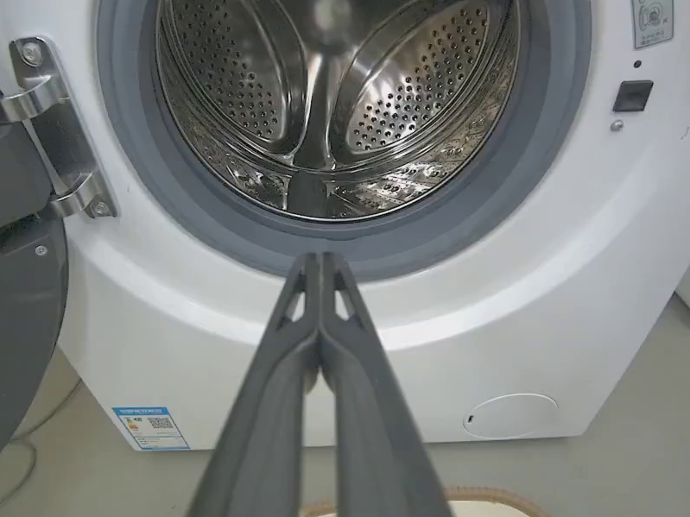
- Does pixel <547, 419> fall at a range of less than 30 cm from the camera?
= nope
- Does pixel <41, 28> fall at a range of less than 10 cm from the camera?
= nope
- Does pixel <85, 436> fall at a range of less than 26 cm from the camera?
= nope
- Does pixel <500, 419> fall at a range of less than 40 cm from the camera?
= nope
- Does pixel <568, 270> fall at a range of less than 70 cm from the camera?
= yep
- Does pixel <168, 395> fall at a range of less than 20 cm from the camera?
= nope
